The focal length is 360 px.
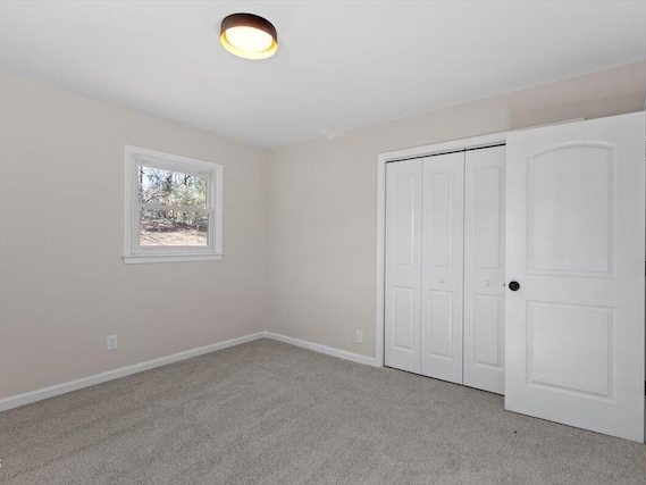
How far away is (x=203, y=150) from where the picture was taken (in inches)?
155

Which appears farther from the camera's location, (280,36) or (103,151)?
(103,151)

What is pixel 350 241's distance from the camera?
387cm

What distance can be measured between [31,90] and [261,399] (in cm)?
296

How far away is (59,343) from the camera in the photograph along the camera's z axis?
2896mm

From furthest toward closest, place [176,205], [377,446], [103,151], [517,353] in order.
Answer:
[176,205]
[103,151]
[517,353]
[377,446]

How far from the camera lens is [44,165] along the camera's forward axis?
2.81 m

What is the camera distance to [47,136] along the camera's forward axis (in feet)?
9.28

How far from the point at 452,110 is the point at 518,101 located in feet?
1.74

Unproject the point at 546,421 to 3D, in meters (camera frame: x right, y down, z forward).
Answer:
(1.53, 1.23, 2.43)

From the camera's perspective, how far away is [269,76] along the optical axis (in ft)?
8.80

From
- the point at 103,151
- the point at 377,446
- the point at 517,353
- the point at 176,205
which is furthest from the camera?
the point at 176,205

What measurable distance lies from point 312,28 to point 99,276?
2657mm

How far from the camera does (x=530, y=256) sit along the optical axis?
2.53m

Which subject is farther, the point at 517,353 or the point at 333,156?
the point at 333,156

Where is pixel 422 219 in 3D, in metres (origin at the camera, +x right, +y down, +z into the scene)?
(0.94, -0.21, 3.36)

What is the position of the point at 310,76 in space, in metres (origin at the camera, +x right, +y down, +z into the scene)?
(-0.09, -1.24, 2.68)

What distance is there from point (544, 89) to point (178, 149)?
11.0 feet

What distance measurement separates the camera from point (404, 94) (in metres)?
2.98

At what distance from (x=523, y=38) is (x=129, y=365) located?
13.2 ft

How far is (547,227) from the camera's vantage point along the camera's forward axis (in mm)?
2456

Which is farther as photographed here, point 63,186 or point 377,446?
point 63,186

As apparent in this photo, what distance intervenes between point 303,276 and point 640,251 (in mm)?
3058
